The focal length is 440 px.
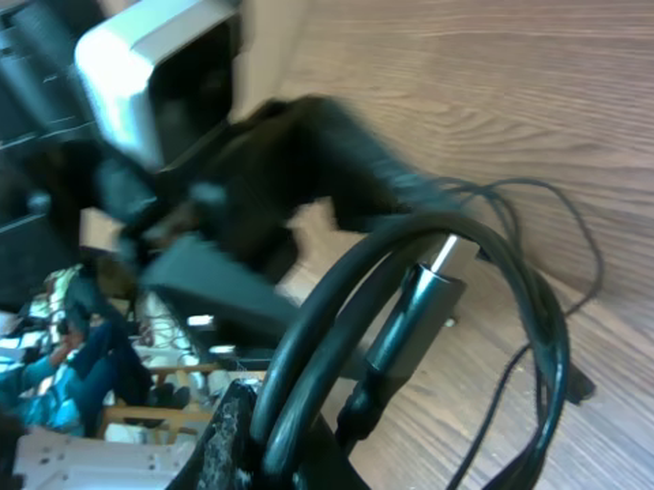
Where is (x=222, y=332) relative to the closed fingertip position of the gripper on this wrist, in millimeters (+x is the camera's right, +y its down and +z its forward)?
(-29, -1, 69)

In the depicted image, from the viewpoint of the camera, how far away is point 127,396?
6.494 ft

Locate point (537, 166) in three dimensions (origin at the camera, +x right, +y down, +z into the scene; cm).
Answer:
(20.2, -7.6, 44.7)

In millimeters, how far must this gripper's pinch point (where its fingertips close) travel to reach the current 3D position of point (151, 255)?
88

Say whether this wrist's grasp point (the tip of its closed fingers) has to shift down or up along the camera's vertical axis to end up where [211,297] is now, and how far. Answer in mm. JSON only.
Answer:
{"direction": "up", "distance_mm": 18}

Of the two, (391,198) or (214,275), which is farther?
(391,198)

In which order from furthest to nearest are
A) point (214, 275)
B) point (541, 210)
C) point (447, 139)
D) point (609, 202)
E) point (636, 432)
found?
point (447, 139) > point (541, 210) > point (609, 202) > point (636, 432) > point (214, 275)

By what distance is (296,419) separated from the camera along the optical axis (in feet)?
0.234

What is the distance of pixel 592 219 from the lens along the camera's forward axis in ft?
1.305

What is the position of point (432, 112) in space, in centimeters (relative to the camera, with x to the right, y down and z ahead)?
(13.1, -16.7, 56.9)

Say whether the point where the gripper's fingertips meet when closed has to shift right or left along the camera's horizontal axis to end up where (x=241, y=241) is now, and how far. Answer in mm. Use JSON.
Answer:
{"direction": "left", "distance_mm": 25}

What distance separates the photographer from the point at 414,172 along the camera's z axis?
16.9 cm

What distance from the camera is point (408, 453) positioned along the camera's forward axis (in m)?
0.480

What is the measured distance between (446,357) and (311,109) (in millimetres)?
362

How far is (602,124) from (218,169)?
380mm

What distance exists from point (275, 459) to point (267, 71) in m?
0.933

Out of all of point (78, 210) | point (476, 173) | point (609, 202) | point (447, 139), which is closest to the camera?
point (78, 210)

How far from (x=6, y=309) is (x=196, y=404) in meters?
2.129

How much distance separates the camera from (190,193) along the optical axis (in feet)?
0.545

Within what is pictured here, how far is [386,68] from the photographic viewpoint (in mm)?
660

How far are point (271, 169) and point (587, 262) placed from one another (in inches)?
12.82

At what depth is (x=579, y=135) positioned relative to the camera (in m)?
0.423

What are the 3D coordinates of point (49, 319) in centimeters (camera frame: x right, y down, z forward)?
(-172.7, 46.4, 259.0)

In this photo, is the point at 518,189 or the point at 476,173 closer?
the point at 518,189

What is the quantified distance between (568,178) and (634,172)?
4.9 cm

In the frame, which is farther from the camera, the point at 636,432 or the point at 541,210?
the point at 541,210

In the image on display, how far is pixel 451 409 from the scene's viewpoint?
455mm
